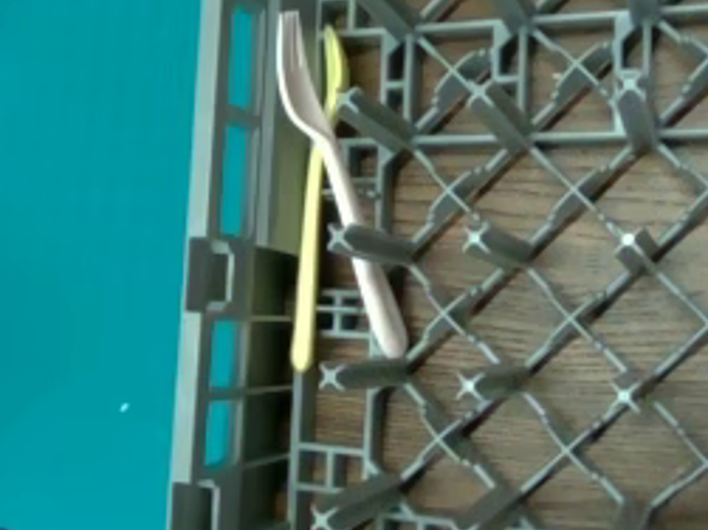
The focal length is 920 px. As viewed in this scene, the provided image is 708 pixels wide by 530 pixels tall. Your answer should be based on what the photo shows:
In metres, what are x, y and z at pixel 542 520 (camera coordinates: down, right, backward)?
(0.108, 0.080, -0.393)

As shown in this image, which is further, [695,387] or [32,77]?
[32,77]

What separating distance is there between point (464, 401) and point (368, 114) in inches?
5.27

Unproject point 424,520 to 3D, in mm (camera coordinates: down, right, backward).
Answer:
(110, 30, -398)

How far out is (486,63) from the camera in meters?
0.411

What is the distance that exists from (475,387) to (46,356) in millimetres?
271

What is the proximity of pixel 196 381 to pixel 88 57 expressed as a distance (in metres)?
0.238

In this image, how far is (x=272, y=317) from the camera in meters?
0.407

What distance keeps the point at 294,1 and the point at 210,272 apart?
0.137 metres

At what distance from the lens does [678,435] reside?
37.2 cm

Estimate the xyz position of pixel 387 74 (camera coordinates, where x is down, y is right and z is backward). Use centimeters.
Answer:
(-8.9, 1.5, -42.6)

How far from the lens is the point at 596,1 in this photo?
0.400m

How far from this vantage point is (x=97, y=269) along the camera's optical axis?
491mm

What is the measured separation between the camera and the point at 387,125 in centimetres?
39.2

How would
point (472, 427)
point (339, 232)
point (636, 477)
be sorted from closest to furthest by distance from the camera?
point (339, 232) < point (636, 477) < point (472, 427)

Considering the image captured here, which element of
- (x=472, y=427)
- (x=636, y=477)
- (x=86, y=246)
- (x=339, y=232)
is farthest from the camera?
(x=86, y=246)

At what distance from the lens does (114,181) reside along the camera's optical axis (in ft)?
1.613

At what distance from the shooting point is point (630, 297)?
389 millimetres

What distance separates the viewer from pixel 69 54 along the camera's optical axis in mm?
510

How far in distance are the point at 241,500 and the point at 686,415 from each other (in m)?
0.186

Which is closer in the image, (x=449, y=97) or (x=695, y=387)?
(x=695, y=387)

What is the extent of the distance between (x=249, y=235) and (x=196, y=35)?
0.483ft
